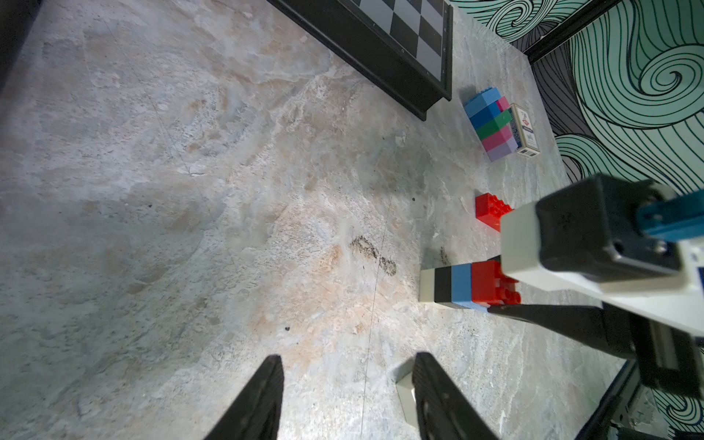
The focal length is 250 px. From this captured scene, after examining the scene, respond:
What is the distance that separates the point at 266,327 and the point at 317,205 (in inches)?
3.87

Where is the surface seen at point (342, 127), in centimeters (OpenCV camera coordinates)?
(-0.5, -9.3, 25.3)

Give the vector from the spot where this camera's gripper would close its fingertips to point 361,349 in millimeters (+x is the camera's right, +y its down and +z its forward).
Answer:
(12, 47, 109)

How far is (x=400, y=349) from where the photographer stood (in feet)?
0.73

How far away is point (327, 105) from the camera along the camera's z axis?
249 millimetres

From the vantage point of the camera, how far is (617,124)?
1.881 feet

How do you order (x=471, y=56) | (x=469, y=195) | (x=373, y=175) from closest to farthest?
1. (x=373, y=175)
2. (x=469, y=195)
3. (x=471, y=56)

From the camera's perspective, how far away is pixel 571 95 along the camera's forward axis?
63.2 centimetres

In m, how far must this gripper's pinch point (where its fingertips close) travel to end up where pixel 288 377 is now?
0.10

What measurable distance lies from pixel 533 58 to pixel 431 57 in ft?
1.96

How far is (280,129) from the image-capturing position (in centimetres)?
21.5

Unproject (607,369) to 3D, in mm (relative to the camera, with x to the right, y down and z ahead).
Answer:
(481, 250, 454)

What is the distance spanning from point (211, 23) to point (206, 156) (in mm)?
114

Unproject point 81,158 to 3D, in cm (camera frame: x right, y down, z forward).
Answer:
(-15.4, -3.6, 14.2)

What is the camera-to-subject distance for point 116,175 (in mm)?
149

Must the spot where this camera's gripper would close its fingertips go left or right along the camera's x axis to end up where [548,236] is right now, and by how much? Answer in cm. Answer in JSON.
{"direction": "right", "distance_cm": 9.5}

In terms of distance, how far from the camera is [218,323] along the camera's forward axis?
0.517 feet

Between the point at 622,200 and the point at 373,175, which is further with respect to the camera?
the point at 373,175

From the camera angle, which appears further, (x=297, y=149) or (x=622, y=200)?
(x=297, y=149)

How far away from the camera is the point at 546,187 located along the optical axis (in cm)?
50.4

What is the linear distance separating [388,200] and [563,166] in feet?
1.97

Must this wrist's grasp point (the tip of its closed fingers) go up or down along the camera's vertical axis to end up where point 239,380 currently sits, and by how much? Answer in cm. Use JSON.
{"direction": "down", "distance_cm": 4.2}

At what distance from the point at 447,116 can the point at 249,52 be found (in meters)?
0.28

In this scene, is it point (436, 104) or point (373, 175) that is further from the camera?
point (436, 104)

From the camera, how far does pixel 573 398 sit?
366mm

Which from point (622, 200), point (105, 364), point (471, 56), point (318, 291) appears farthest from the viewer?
point (471, 56)

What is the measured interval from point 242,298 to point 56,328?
8.7 centimetres
